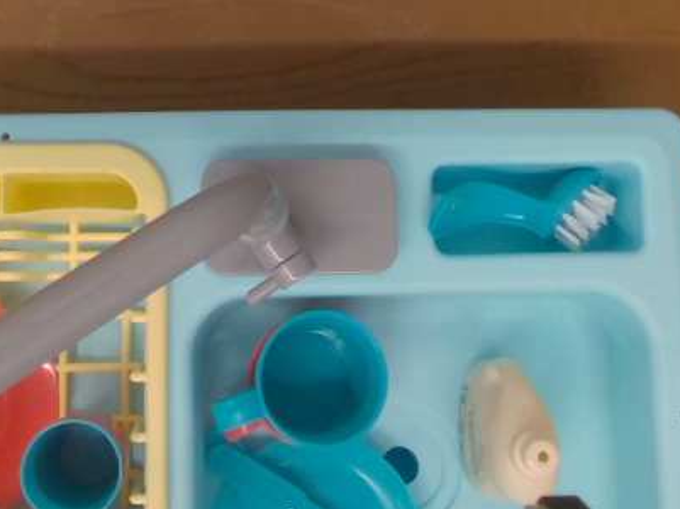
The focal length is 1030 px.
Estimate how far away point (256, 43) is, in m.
0.561
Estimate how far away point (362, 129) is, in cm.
45.8
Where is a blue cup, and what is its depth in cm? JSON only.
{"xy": [319, 375], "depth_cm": 48.3}
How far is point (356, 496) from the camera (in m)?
0.493
